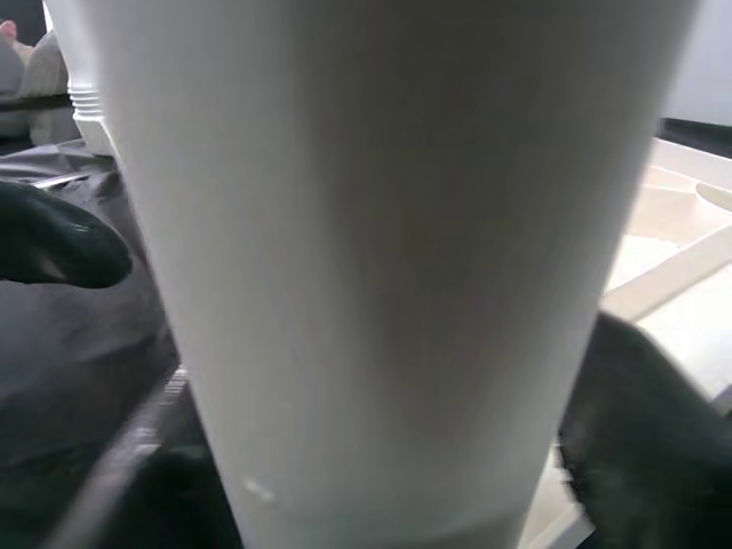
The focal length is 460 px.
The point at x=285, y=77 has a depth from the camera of 39 millimeters.
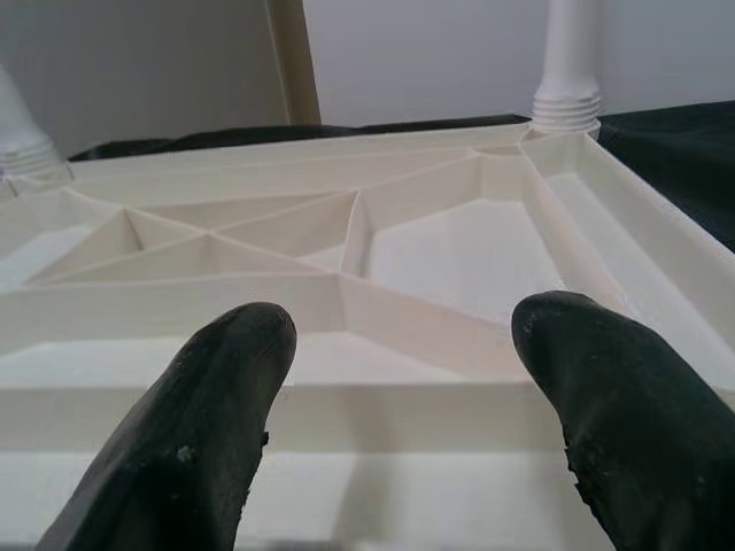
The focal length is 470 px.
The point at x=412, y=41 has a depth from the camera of 470 millimeters.
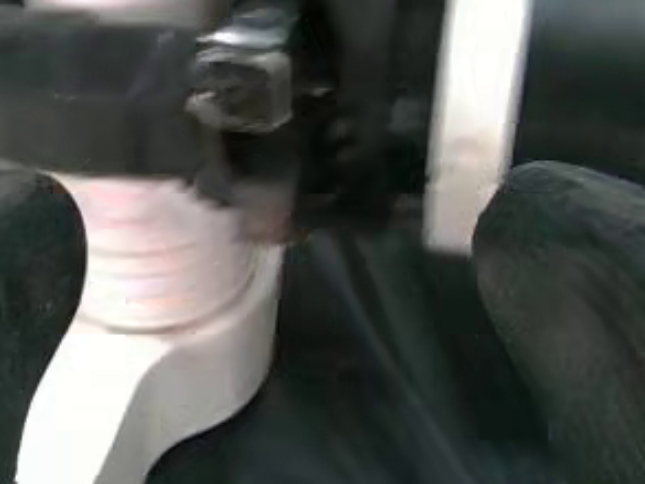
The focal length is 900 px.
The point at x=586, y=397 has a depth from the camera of 82 millimeters.
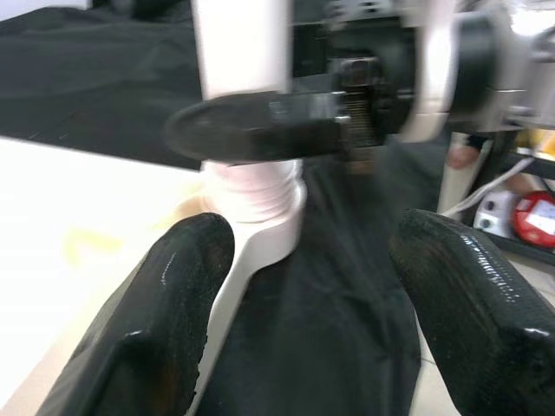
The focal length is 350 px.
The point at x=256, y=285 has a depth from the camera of 182 millimeters.
